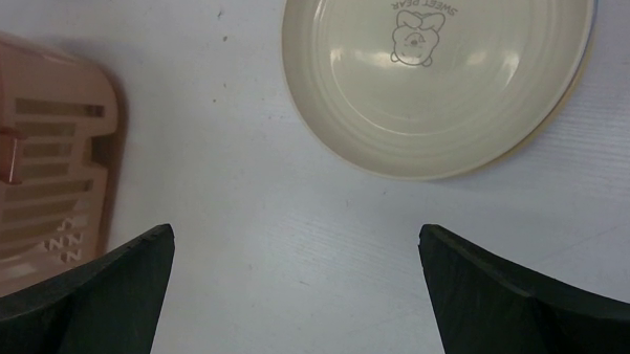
Which side of the gripper, from the camera's view, would a correct description put the small bear drawing at 416,34 on, right or left?
A) left B) right
B)
Suppose a robot drags the cream plate at 437,31 a little to the left. Relative to the image, is that away from the centre or toward the centre?
A) toward the centre B) away from the centre
A)
